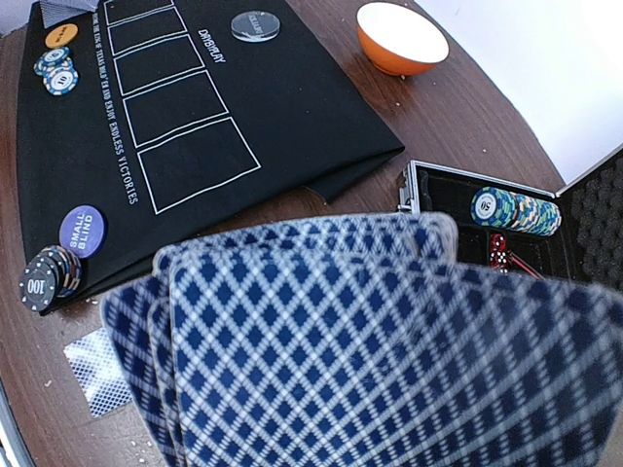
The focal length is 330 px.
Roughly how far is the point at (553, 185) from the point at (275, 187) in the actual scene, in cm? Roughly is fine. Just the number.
38

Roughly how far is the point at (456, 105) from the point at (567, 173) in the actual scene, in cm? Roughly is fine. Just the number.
21

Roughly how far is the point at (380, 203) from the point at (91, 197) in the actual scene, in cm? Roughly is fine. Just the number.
26

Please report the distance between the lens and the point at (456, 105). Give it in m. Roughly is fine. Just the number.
0.38

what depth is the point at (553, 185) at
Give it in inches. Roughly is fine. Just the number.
15

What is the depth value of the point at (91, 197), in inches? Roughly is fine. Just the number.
10

